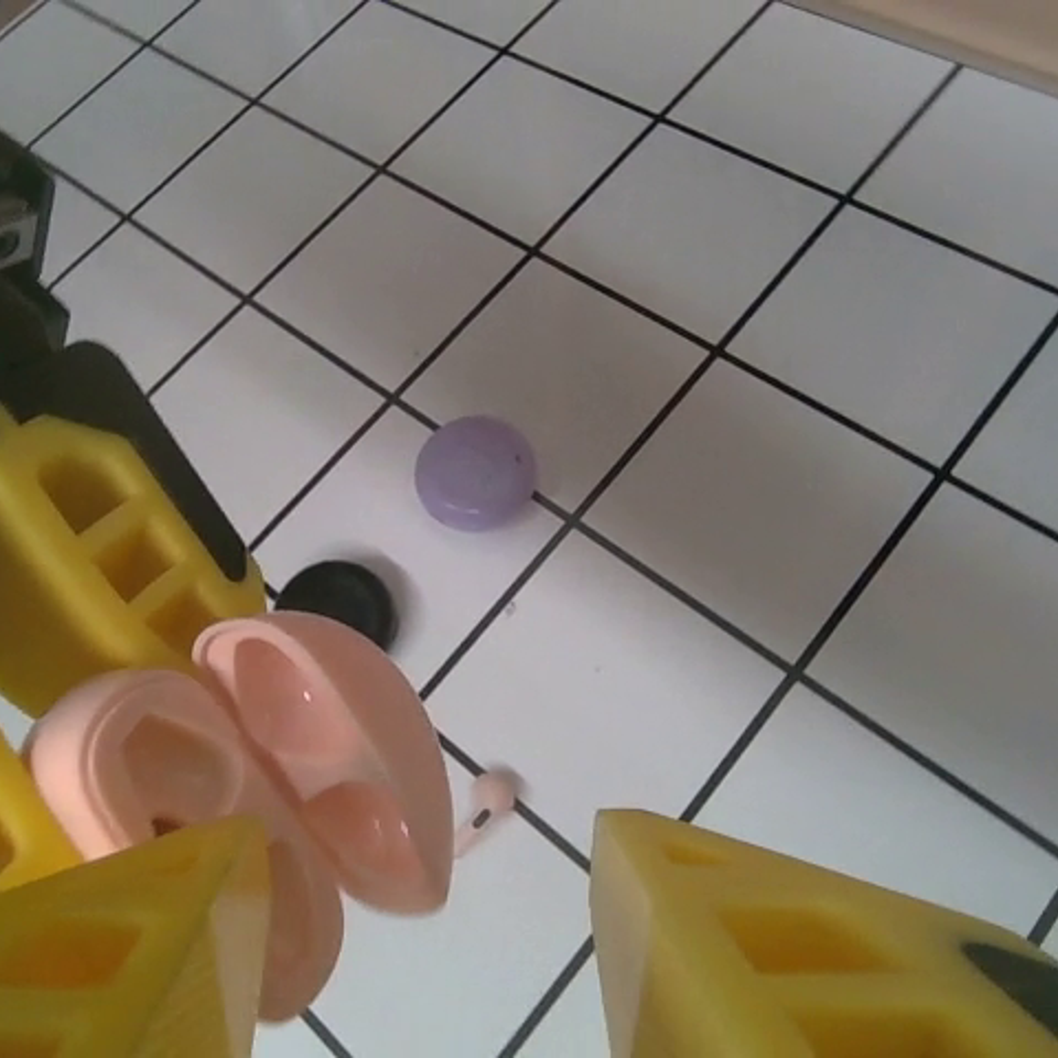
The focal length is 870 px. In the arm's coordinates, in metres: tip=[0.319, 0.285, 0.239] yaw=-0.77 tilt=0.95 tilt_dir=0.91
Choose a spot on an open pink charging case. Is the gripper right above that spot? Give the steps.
Open pink charging case: at (333, 761)
Spot straight below the gripper: (449, 876)
Offset right in the image ≈ -0.013 m
Offset up in the image ≈ 0.014 m
Image right, in the arm's axes = (cos(yaw), sin(yaw)) = (cos(-0.77), sin(-0.77)) = (0.718, -0.696)
Image up, in the arm's axes = (-sin(yaw), cos(yaw)) = (0.696, 0.718)
Move = offset right × image right + offset up × image up = -0.013 × (0.718, -0.696) + 0.014 × (0.696, 0.718) = (0.000, 0.019) m
New position = tip + move = (0.319, 0.285) + (0.000, 0.019) = (0.319, 0.304) m
Length of the move = √(0.000² + 0.019²) = 0.019 m
Lined up (within 0.02 m)? 0.019 < 0.02, so yes
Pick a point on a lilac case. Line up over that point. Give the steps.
Lilac case: at (477, 472)
Spot straight below the gripper: (449, 876)
Offset right in the image ≈ -0.008 m, after correcting for the viewing angle (in raw pixels, the point is right of the landing spot)
Offset up in the image ≈ 0.169 m
Image right, in the arm's axes = (cos(yaw), sin(yaw)) = (cos(-0.77), sin(-0.77)) = (0.718, -0.696)
Image up, in the arm's axes = (-sin(yaw), cos(yaw)) = (0.696, 0.718)
Move = offset right × image right + offset up × image up = -0.008 × (0.718, -0.696) + 0.169 × (0.696, 0.718) = (0.112, 0.127) m
New position = tip + move = (0.319, 0.285) + (0.112, 0.127) = (0.431, 0.412) m
Length of the move = √(0.112² + 0.127²) = 0.169 m
Lined up already (within 0.02 m)? 0.169 ≥ 0.02, so no
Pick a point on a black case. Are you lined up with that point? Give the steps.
Black case: at (340, 596)
Spot straight below the gripper: (449, 876)
Offset right in the image ≈ -0.064 m
Offset up in the image ≈ 0.123 m
Image right, in the arm's axes = (cos(yaw), sin(yaw)) = (cos(-0.77), sin(-0.77)) = (0.718, -0.696)
Image up, in the arm's axes = (-sin(yaw), cos(yaw)) = (0.696, 0.718)
Move = offset right × image right + offset up × image up = -0.064 × (0.718, -0.696) + 0.123 × (0.696, 0.718) = (0.040, 0.133) m
New position = tip + move = (0.319, 0.285) + (0.040, 0.133) = (0.359, 0.418) m
Length of the move = √(0.040² + 0.133²) = 0.139 m
Lined up (within 0.02 m)? 0.139 ≥ 0.02, so no
